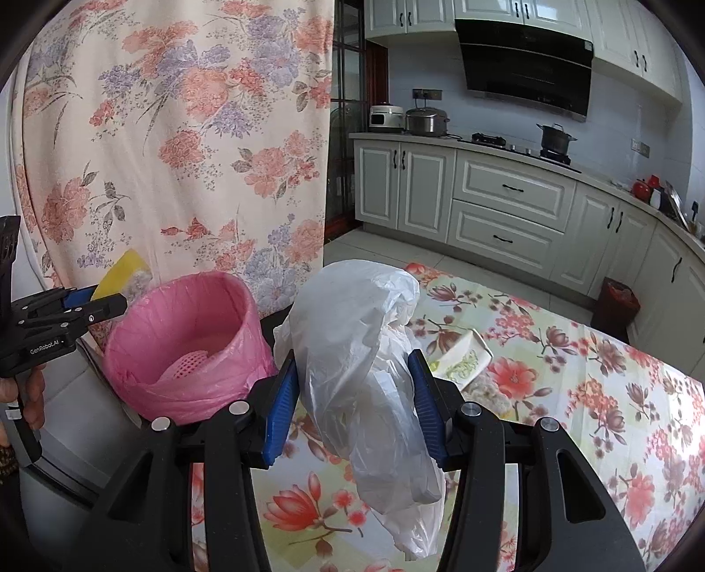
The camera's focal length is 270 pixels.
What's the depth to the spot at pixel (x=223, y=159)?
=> It's roughly 42.9 cm from the lens.
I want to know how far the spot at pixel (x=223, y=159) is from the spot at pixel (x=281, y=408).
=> Roughly 50.4 cm.
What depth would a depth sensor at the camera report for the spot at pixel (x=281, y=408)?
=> 8.1 cm, roughly.
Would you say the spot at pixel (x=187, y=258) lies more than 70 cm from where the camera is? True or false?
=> false
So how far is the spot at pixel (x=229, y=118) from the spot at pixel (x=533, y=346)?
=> Around 66.3 cm, point to point.
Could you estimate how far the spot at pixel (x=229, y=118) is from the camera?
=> Estimated at 40.5 cm.
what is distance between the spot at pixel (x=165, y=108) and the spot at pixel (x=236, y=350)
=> 41.4 cm or so.
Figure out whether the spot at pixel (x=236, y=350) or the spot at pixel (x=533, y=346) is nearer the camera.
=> Going with the spot at pixel (x=236, y=350).
